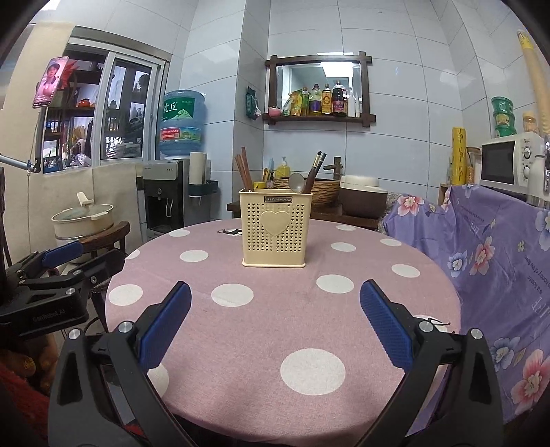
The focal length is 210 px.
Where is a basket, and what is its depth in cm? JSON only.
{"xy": [274, 216], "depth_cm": 40.7}
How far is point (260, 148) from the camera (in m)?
1.45
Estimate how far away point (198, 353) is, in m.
0.20
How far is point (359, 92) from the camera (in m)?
1.17
